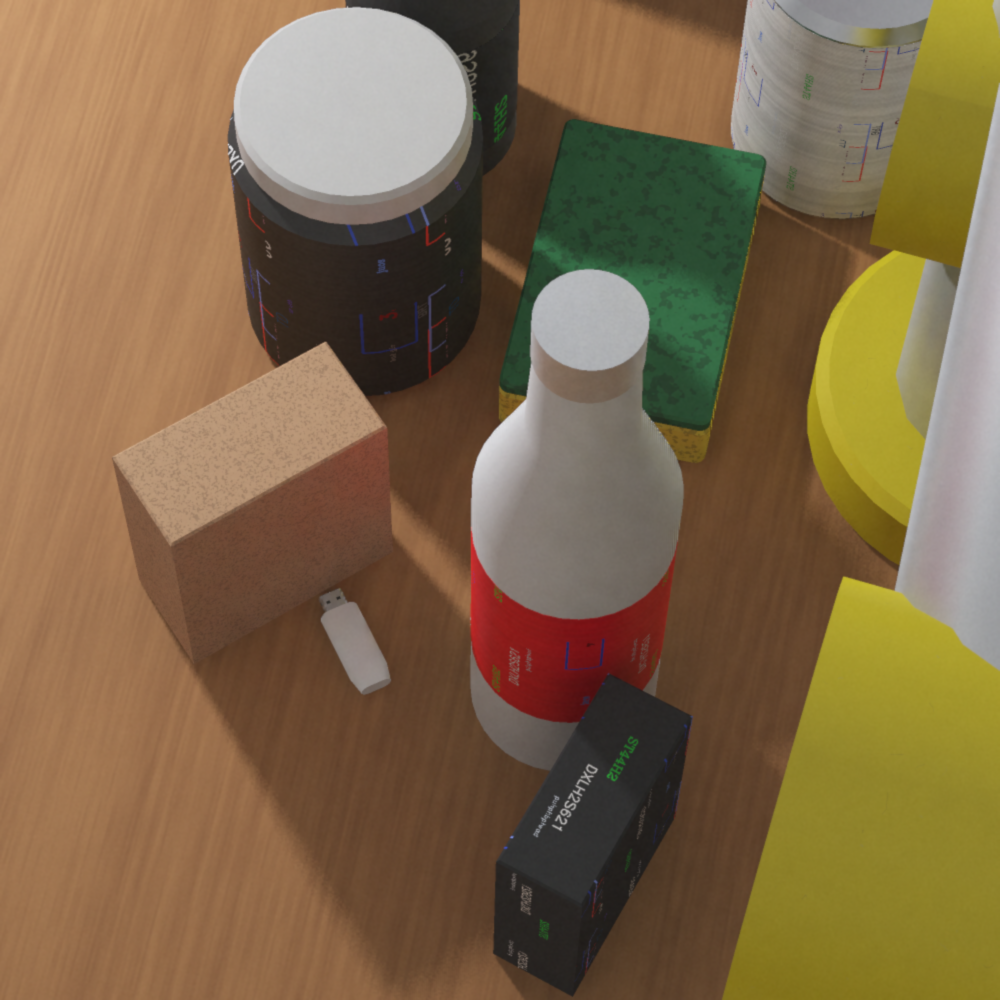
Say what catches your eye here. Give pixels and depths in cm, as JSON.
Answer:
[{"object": "box", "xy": [258, 501], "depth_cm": 89.0}, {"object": "bottle", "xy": [571, 524], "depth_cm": 80.4}]

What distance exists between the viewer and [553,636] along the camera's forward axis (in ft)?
2.793

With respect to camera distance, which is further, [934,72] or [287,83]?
[287,83]

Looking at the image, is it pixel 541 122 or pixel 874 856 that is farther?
pixel 541 122

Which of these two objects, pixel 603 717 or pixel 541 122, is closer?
pixel 603 717

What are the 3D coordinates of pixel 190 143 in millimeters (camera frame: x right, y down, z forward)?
(-110, -127, 1051)

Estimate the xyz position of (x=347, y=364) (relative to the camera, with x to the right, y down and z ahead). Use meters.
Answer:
(-0.051, -0.045, 0.979)

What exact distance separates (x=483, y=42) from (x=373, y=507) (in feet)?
0.530

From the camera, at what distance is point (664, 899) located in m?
0.922

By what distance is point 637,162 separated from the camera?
1.014 metres

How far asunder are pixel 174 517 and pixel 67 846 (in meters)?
0.119

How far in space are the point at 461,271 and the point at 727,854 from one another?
0.207m

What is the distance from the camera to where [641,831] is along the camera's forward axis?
0.875m

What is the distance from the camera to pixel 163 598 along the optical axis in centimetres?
94.4

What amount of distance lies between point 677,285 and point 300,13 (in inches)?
7.50

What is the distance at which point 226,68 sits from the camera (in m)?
1.066

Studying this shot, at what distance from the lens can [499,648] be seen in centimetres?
87.9

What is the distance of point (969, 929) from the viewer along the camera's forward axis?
58.2cm
